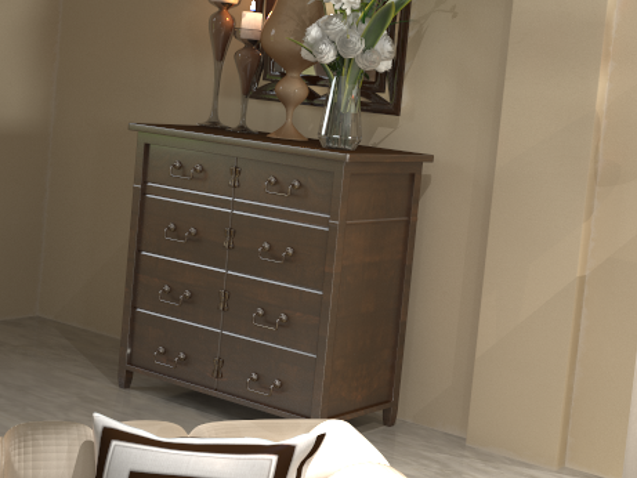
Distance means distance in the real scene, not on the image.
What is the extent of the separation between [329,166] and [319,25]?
1.28ft

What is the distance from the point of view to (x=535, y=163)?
3326 millimetres

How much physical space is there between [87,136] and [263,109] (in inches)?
33.0

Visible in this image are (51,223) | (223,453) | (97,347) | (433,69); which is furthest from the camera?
(51,223)

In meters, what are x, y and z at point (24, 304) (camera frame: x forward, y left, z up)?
(4.65, 1.10, -0.24)

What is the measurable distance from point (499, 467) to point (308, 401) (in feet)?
1.80

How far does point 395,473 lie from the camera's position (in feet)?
4.79

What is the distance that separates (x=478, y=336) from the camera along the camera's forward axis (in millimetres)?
3465

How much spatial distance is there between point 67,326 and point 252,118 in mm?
1146

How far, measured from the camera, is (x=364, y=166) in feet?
10.9

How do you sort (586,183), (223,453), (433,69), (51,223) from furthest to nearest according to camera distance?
1. (51,223)
2. (433,69)
3. (586,183)
4. (223,453)

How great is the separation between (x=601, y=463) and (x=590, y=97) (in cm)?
99

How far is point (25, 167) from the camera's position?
179 inches

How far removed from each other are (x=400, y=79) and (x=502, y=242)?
0.59 meters

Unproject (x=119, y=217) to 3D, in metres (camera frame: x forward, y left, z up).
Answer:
(4.41, 0.71, 0.08)

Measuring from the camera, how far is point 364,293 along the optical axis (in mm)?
3422

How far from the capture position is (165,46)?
4.24 meters

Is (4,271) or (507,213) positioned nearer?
(507,213)

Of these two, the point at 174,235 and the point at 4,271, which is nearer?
the point at 174,235

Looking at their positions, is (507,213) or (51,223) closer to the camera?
(507,213)

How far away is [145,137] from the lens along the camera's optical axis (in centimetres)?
368

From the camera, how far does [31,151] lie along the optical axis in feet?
14.9

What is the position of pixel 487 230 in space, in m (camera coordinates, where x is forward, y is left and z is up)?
(3.50, -0.48, 0.03)
